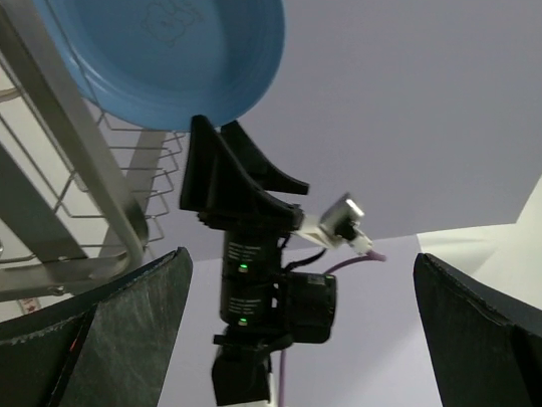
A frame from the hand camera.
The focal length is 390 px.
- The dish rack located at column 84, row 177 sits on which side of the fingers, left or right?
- left
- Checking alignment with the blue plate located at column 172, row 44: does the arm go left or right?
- left
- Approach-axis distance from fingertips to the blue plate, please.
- 0.250 m
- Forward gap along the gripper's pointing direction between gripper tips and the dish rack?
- 0.047 m
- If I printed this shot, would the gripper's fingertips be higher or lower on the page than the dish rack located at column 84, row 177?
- lower
